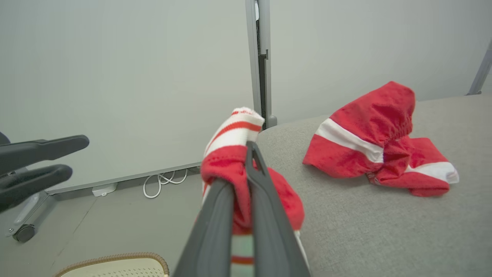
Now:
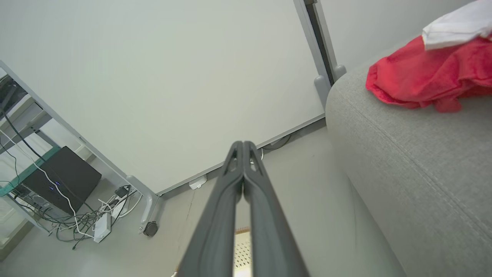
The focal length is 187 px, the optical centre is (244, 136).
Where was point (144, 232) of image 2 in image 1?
[14, 236]
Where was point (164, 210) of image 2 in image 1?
[50, 213]
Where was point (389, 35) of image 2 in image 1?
[315, 105]
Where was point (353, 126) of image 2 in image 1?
hidden
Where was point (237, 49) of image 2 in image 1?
[188, 70]
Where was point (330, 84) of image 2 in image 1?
[262, 128]
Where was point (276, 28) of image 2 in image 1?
[229, 67]
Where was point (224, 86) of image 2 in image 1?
[164, 99]
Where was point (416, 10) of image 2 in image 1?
[337, 93]
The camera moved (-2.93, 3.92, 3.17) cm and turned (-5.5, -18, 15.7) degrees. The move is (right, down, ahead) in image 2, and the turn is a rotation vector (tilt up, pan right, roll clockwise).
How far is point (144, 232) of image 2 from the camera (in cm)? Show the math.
In image 1: (14, 236)
Lens distortion: too large to triangulate
Depth by eye ~ 84.2 cm
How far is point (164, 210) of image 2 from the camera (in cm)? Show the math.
In image 1: (50, 213)
Lens distortion: too large to triangulate
Depth by eye ~ 97.4 cm
